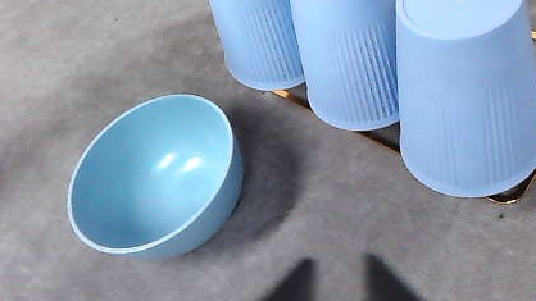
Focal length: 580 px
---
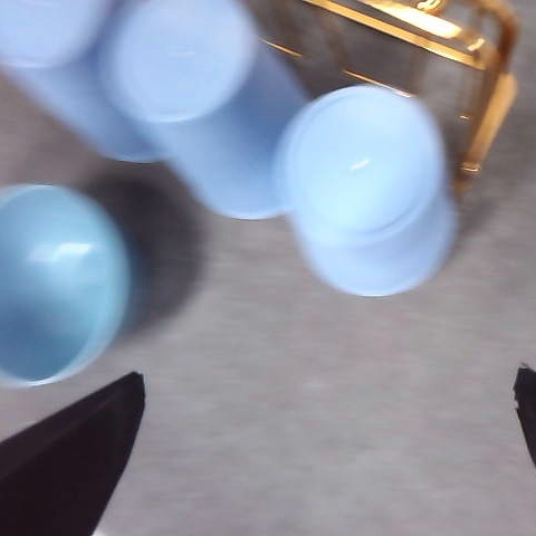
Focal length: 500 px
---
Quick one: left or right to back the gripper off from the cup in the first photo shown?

left

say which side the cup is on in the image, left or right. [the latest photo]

right

